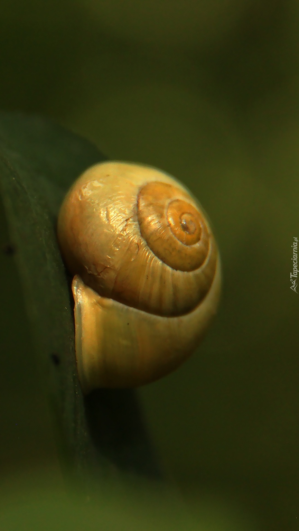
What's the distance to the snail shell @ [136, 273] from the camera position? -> The camera is 4.4 centimetres from the snail shell @ [136, 273].
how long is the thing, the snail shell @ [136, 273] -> It's 1.9 centimetres long.
